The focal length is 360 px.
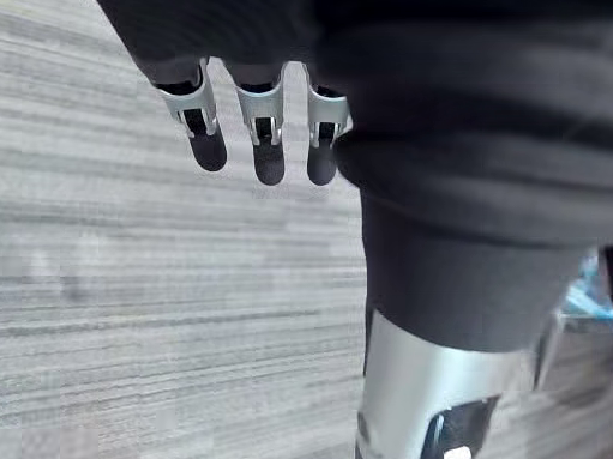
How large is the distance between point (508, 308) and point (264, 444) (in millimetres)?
657

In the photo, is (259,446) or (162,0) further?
(259,446)

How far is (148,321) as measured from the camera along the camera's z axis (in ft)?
1.82

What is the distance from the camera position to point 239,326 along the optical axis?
61.3 cm

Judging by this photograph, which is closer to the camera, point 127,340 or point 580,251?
point 580,251

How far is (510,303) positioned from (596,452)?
161.7 cm

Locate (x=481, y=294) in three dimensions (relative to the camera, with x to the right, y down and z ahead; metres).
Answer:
(0.029, 0.011, 0.059)

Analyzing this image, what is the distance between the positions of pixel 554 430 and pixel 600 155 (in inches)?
53.62

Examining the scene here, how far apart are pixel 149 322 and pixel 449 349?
1.852 ft

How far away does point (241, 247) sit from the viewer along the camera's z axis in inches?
24.78

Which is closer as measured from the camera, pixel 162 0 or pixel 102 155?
pixel 162 0

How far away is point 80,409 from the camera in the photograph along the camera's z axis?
1.662 feet

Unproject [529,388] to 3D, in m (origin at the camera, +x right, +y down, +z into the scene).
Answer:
(0.640, 0.458, 0.998)

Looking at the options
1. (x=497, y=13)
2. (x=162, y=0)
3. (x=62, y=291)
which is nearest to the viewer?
(x=497, y=13)

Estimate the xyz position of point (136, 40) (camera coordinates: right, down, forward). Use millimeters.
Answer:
(-38, -42, 85)

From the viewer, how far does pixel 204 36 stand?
0.260ft

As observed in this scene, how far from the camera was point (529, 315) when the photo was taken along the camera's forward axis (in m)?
0.06

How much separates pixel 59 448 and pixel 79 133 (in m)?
0.42

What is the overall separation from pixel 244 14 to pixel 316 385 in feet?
2.23

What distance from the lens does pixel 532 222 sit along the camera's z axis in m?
0.05

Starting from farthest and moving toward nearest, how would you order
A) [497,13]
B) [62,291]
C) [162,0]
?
[62,291]
[162,0]
[497,13]

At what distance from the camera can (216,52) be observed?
84mm

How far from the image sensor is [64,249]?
520 mm
